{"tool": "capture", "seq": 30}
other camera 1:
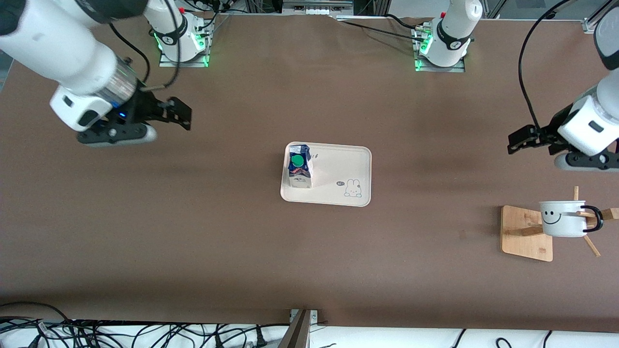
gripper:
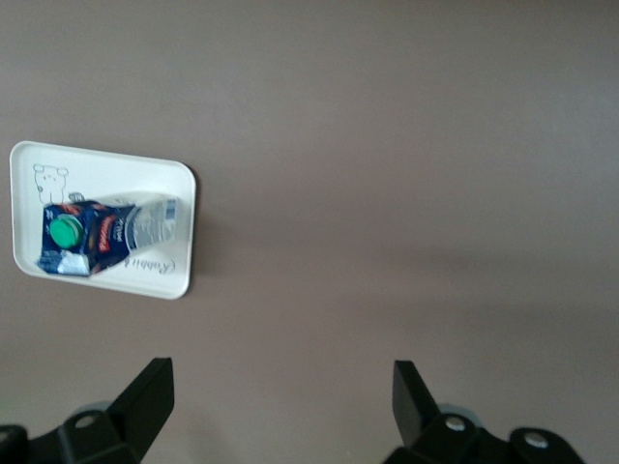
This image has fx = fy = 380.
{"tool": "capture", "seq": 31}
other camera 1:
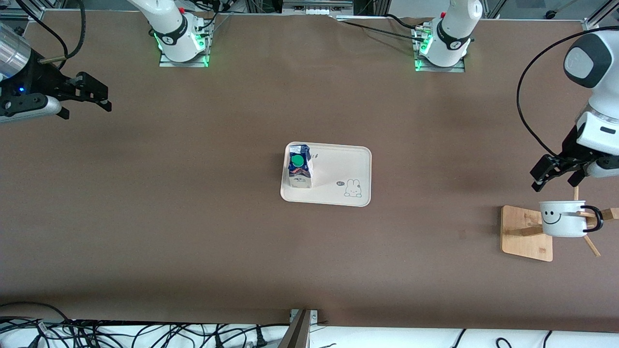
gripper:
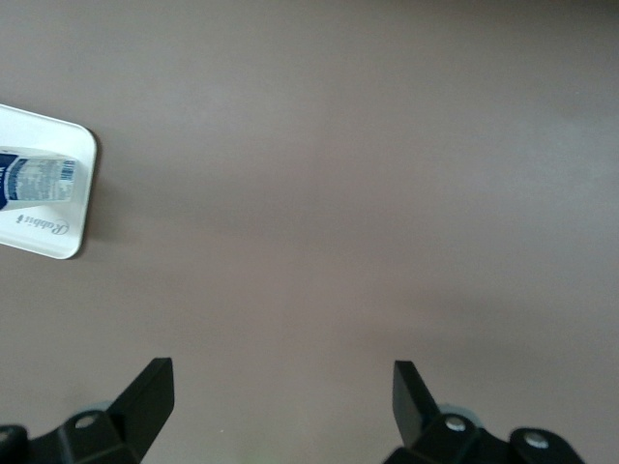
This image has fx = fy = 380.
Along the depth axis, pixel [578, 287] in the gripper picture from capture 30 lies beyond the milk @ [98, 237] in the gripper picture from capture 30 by 12 centimetres.
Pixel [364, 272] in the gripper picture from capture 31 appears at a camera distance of 59 centimetres.
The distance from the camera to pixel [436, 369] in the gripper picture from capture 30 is 59 centimetres.
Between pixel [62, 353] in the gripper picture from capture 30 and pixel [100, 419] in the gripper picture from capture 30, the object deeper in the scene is pixel [62, 353] in the gripper picture from capture 30.
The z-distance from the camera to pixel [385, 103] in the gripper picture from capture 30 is 53 centimetres.
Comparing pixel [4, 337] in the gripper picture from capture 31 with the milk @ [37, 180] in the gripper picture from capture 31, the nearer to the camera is the milk @ [37, 180] in the gripper picture from capture 31.
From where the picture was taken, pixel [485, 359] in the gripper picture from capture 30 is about 58 centimetres away.
